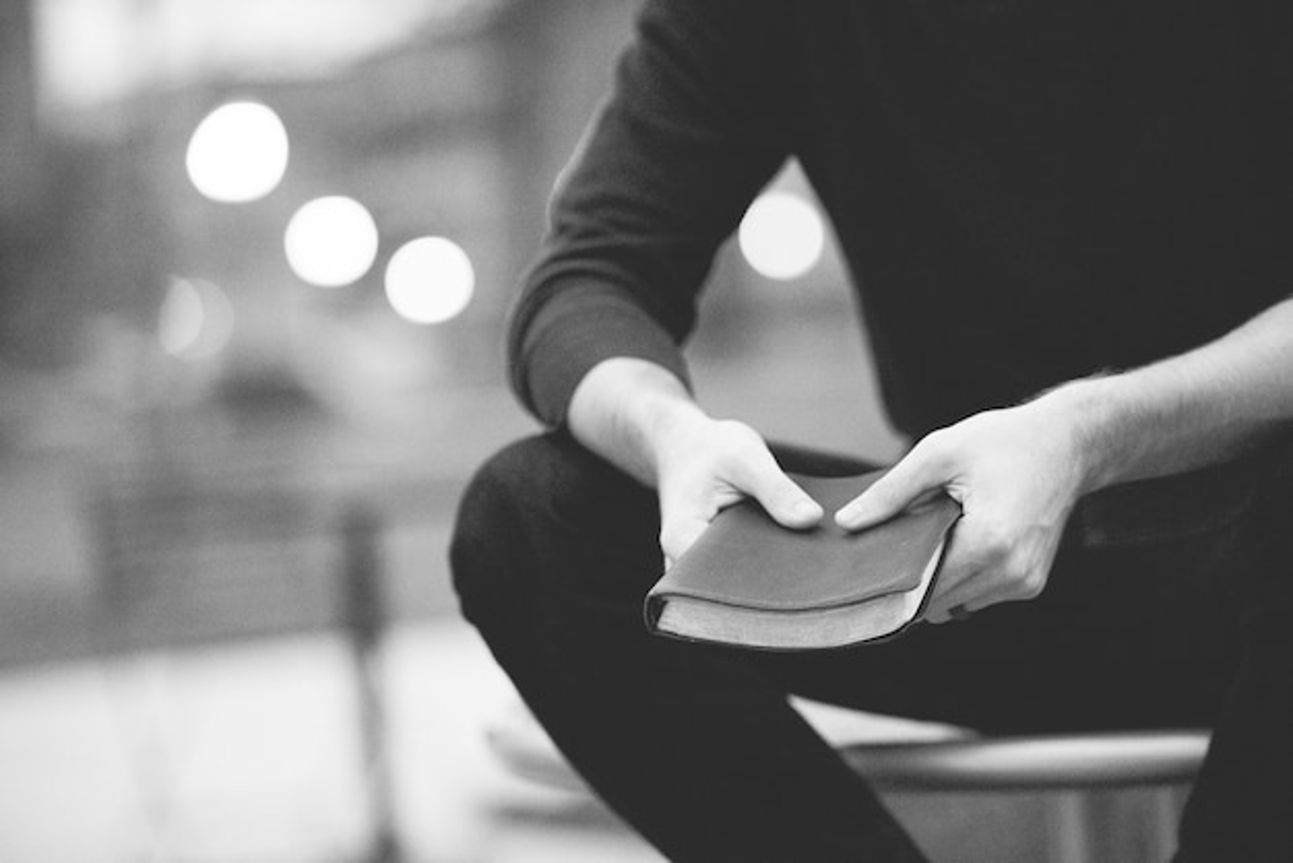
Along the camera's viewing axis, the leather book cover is 118.7 centimeters out.
